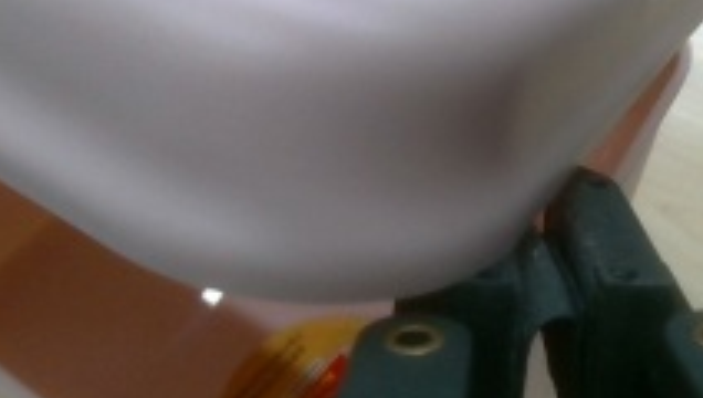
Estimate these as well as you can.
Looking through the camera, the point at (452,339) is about 7.1 centimetres away.
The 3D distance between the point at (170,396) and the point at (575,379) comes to 19.8 centimetres.
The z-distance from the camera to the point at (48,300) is 27.9 centimetres.
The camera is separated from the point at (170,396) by 25.2 centimetres.
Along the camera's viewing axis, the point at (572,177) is 10.3 centimetres out.
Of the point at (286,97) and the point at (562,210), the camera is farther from the point at (562,210).
